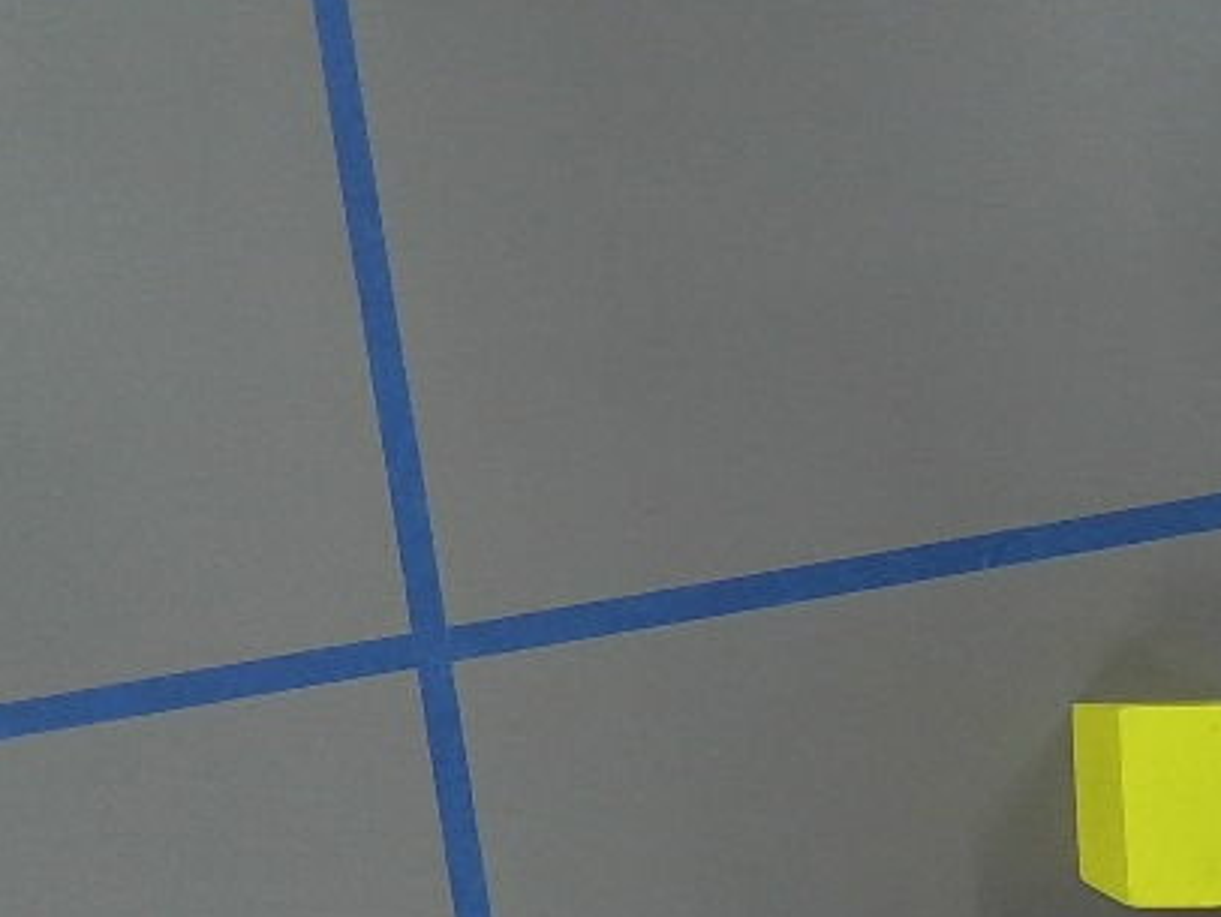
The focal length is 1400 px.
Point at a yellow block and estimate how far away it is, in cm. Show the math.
Location: (1204, 798)
Endpoints: (1201, 705), (1201, 906)
Size in the image = 906 − 705 = 201 px
True size ≈ 4.9 cm
Depth = focal length × true size / size in the image = 1400 × 4.9 / 201 = 34.1 cm
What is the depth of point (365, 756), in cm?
40.0
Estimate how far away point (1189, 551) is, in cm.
39.9
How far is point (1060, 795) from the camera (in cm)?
39.6
